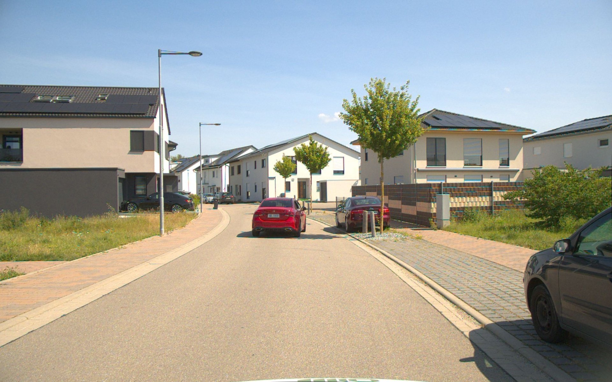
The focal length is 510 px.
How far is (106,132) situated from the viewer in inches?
1389

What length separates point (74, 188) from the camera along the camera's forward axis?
32602mm

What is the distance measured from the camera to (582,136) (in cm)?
4556

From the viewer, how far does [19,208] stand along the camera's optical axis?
32044mm

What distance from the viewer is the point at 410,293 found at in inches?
321

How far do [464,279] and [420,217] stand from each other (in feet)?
47.7

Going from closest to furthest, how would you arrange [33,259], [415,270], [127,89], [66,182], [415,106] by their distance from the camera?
[415,270], [33,259], [415,106], [66,182], [127,89]

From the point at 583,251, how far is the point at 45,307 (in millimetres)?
6387

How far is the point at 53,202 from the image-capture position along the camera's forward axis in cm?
3232

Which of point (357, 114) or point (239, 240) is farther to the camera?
point (357, 114)

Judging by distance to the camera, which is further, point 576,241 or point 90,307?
point 90,307

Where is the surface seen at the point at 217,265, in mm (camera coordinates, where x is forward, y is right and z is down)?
(11039, -2000, 1595)

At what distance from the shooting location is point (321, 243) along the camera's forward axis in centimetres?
1694

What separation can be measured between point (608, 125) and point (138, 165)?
38.5 meters

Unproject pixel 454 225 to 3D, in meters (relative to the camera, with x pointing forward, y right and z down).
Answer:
(21.52, 5.98, 1.48)

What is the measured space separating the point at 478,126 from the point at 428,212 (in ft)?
66.6

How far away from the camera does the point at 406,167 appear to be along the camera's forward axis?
130ft

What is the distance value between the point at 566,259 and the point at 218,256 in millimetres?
9331

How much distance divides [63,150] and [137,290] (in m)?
30.8

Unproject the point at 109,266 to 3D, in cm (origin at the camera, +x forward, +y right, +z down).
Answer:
(1060, -415, 154)

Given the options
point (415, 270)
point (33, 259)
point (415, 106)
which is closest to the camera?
point (415, 270)

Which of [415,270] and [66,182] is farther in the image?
[66,182]

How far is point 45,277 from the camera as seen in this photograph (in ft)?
30.0
